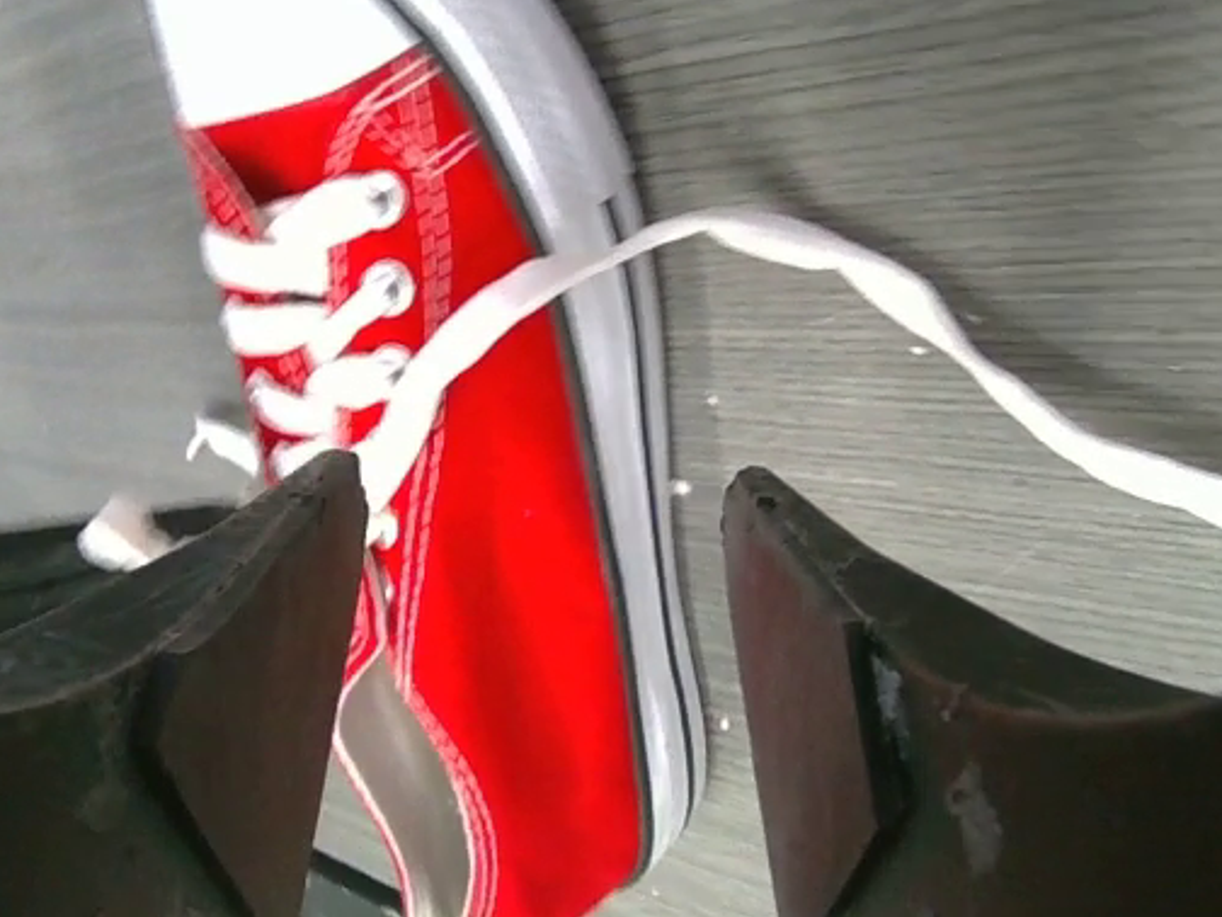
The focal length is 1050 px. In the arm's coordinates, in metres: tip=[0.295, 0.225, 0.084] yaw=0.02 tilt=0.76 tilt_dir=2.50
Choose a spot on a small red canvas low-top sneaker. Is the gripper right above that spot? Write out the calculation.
Small red canvas low-top sneaker: at (393, 120)
Where the gripper would land: (770, 329)
Gap right in the picture ≈ -0.054 m
Gap up in the picture ≈ 0.040 m
Picture right, in the arm's axes = (cos(yaw), sin(yaw)) = (cos(0.02), sin(0.02)) = (1.000, 0.020)
Picture up, in the arm's axes = (-sin(yaw), cos(yaw)) = (-0.020, 1.000)
Move = gap right × picture right + gap up × picture up = -0.054 × (1.000, 0.020) + 0.040 × (-0.020, 1.000) = (-0.055, 0.039) m
Target = tip + move = (0.295, 0.225) + (-0.055, 0.039) = (0.240, 0.264) m
Length of the move = √((-0.055)² + 0.039²) = 0.067 m
Lined up (within 0.02 m)? 0.067 ≥ 0.02, so no
